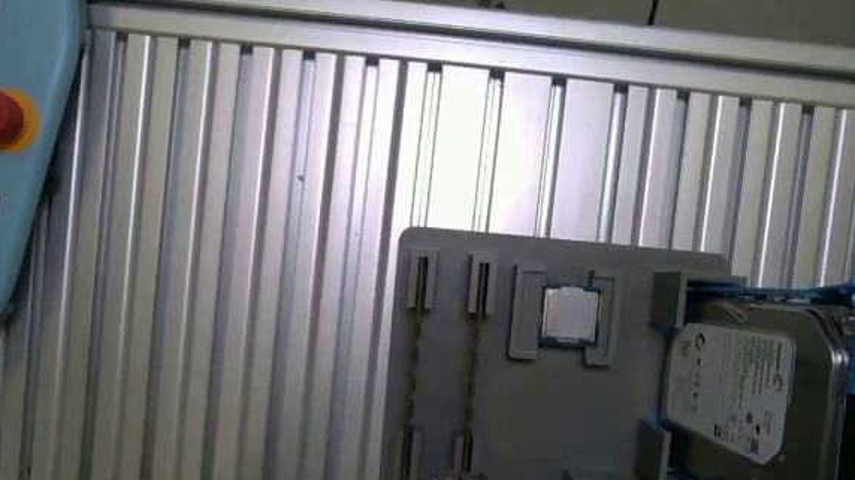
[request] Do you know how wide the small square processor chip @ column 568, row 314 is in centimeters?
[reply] Something like 3.3 centimeters.
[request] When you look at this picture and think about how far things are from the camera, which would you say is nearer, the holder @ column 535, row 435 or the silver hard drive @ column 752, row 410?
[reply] That's the silver hard drive.
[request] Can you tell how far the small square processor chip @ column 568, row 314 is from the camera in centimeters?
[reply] It's 35.5 centimeters away.
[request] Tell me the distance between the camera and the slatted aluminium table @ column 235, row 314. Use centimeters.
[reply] Approximately 37.5 centimeters.
